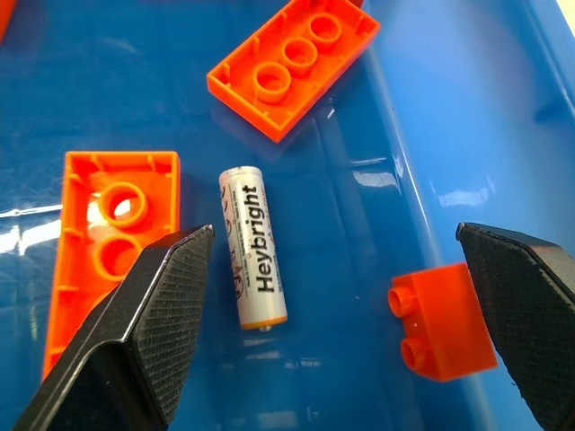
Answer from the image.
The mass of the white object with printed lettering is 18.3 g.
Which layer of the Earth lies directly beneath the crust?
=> The mantle
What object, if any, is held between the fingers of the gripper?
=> The gripper is not holding any object between its fingers.
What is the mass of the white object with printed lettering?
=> The white object with printed lettering has a mass of 18.3 g.
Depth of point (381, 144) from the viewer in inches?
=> Approximately 5.3 inches.
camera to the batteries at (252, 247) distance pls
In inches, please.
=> Around 4.2 inches.
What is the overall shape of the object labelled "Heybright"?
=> A slim cylinder
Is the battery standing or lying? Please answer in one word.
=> Lying
